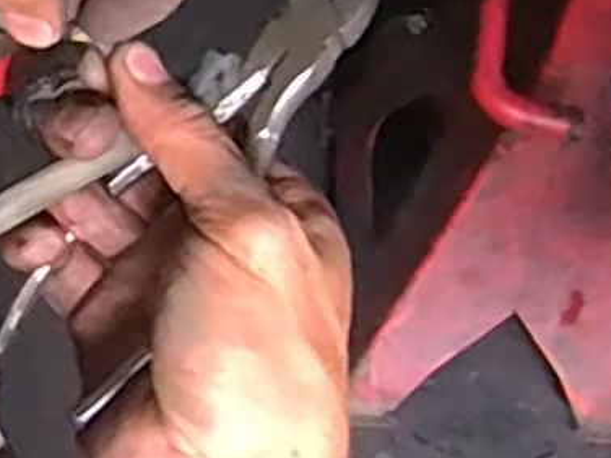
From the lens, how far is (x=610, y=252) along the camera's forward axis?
1.979ft

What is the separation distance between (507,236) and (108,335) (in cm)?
32.3

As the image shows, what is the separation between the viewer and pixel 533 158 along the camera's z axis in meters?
0.566

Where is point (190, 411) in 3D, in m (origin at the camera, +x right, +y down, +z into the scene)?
(-0.027, 0.043, 0.260)

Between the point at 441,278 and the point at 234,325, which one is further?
the point at 441,278

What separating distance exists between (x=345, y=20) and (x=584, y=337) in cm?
37.6

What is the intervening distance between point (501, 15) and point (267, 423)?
325 mm

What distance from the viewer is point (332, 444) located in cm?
26.6

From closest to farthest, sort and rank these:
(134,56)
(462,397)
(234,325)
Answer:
1. (234,325)
2. (134,56)
3. (462,397)

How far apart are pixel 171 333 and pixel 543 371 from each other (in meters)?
0.488

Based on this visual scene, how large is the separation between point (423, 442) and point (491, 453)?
0.042 m

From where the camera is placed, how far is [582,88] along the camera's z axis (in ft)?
1.745

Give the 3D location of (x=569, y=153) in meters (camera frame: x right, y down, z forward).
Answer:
(0.133, -0.038, 0.558)

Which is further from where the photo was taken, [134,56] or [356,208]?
[356,208]

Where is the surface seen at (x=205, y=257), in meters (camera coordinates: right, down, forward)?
(-0.024, 0.007, 0.262)

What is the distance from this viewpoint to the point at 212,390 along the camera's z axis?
259 millimetres

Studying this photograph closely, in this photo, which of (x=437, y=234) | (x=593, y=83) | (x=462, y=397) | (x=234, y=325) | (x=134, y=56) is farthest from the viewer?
(x=462, y=397)

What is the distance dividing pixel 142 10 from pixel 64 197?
5.8cm

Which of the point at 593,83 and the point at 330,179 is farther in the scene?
the point at 330,179

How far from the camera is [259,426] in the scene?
0.259 meters

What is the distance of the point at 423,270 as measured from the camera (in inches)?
24.11

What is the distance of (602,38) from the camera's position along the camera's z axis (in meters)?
0.518

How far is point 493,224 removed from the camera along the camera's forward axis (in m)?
0.588
